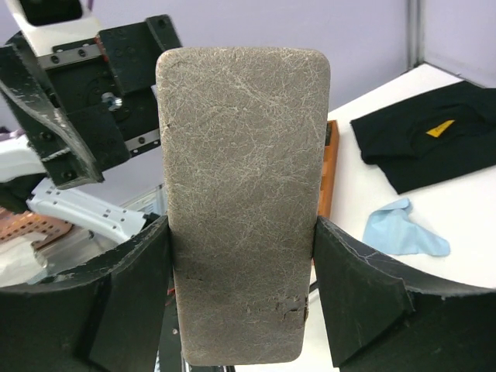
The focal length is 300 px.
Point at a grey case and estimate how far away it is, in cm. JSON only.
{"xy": [243, 110], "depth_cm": 11.1}
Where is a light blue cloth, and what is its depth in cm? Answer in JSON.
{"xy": [390, 232], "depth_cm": 51.3}
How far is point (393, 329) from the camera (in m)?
0.065
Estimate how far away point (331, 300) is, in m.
0.112
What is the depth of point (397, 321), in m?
0.063
